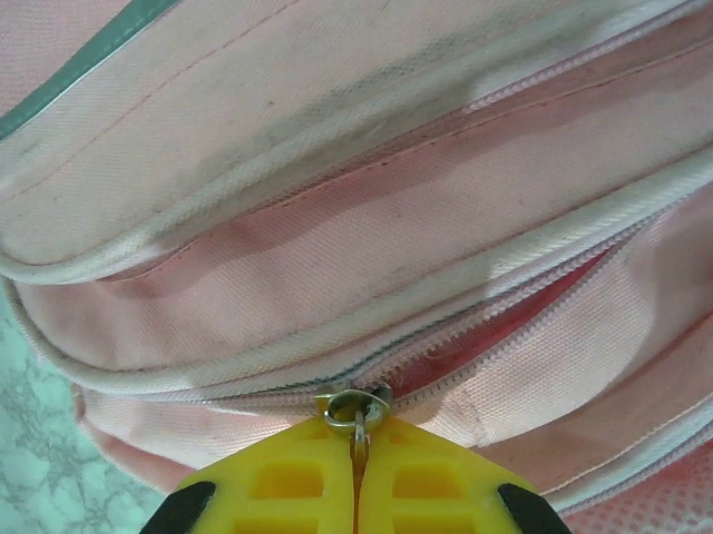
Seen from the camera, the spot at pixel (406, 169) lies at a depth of 127 millimeters.
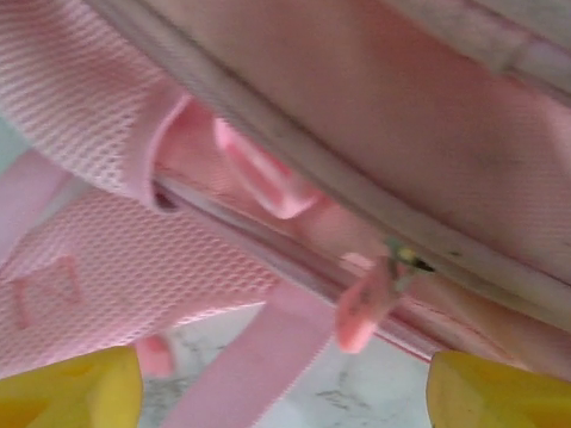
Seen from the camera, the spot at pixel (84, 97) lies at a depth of 137 millimeters.
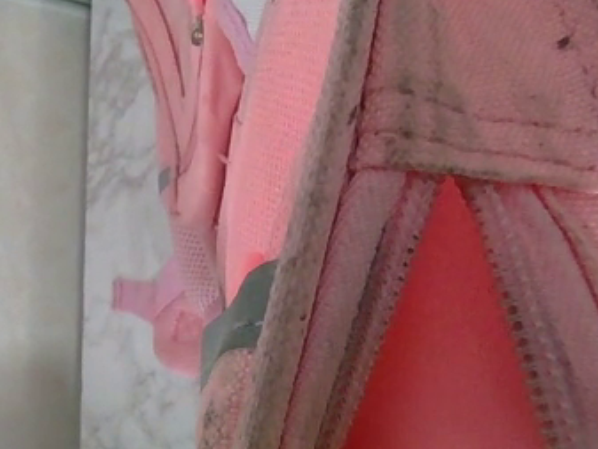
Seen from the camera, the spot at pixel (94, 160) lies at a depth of 623 millimeters.
